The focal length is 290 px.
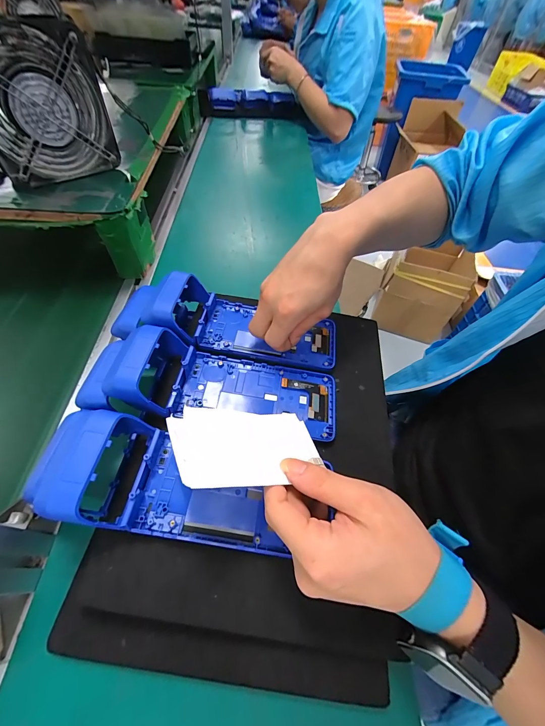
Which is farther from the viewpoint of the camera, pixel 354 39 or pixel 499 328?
pixel 354 39

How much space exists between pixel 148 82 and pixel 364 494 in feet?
3.532

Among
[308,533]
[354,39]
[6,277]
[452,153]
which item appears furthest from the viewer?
[354,39]

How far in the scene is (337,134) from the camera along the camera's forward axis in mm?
890

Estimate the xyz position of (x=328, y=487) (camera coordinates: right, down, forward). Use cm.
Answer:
(3.8, 8.5, 20.0)

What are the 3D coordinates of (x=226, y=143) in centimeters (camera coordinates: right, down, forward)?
(-13.5, -64.1, 85.5)

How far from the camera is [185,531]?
23.5 cm

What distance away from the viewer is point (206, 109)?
93.6 cm

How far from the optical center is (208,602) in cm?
21.6

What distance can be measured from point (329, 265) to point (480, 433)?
0.720 ft

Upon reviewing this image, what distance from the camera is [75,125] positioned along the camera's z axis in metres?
0.391

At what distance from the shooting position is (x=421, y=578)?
17.5 cm

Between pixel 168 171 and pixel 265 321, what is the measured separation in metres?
0.507

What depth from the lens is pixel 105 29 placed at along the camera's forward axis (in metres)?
0.813

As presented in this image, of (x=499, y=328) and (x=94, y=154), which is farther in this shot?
(x=94, y=154)

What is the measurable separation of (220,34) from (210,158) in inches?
53.74

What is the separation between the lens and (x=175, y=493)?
0.248 m

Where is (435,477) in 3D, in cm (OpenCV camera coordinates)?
(19.0, 13.3, 33.9)

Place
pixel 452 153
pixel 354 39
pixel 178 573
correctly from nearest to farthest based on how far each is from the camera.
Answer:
pixel 178 573 < pixel 452 153 < pixel 354 39

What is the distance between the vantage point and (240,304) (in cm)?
39.0

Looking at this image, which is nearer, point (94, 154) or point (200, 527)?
point (200, 527)

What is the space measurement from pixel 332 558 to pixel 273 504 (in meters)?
0.047

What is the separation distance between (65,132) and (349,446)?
537 mm
